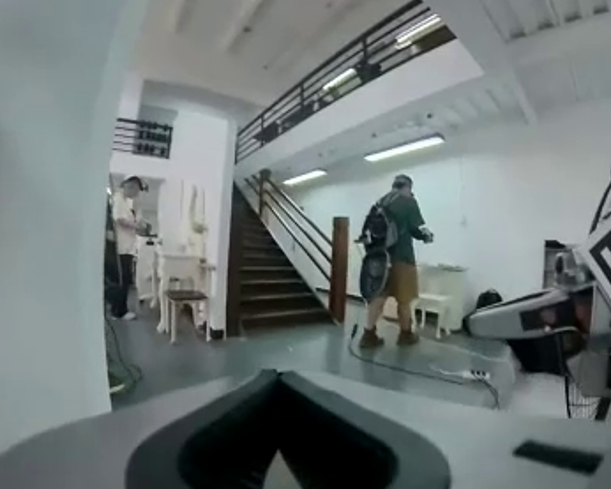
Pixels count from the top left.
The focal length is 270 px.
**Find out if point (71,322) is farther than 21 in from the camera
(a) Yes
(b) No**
(b) No

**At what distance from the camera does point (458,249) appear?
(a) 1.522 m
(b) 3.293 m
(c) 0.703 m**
(b) 3.293 m

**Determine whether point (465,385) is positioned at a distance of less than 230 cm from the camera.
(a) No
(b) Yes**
(b) Yes

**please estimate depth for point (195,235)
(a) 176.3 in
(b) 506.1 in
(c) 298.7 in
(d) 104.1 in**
(d) 104.1 in

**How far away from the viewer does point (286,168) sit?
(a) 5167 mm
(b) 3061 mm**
(a) 5167 mm

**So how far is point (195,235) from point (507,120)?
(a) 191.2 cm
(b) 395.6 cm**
(b) 395.6 cm

